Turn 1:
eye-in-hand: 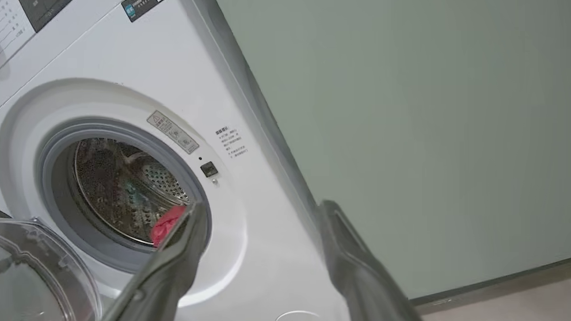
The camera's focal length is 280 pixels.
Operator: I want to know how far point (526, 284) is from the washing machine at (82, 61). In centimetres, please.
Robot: around 90.3 centimetres
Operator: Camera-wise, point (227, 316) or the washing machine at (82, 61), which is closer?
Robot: the washing machine at (82, 61)
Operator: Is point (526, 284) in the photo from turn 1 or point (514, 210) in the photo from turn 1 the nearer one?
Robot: point (514, 210) in the photo from turn 1
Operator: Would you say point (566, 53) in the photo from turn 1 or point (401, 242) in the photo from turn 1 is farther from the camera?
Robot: point (401, 242) in the photo from turn 1
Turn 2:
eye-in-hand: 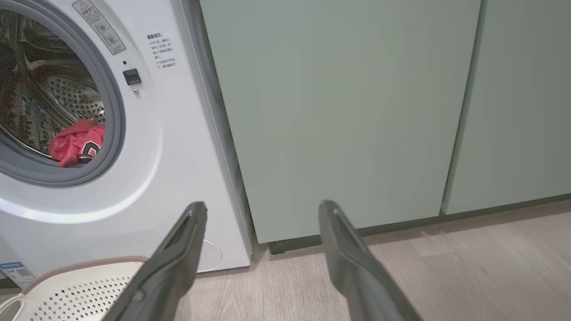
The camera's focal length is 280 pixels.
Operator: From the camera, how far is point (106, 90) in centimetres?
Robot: around 46.1 centimetres
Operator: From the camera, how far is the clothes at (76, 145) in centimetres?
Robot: around 57.8 centimetres
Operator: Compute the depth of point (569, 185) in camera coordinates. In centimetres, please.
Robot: around 67.6 centimetres
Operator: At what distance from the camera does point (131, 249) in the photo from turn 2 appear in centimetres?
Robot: around 61.0 centimetres
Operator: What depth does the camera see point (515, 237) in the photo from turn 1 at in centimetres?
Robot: around 49.0 centimetres
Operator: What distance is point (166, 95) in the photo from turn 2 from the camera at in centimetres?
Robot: around 45.9 centimetres
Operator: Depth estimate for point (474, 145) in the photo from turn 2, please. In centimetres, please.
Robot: around 59.6 centimetres
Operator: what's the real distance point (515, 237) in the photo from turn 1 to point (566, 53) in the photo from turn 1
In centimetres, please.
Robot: around 29.1 centimetres
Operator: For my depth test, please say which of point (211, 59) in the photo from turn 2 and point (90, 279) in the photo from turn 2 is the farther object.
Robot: point (90, 279) in the photo from turn 2
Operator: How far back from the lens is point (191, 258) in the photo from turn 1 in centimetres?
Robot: around 8.4 centimetres
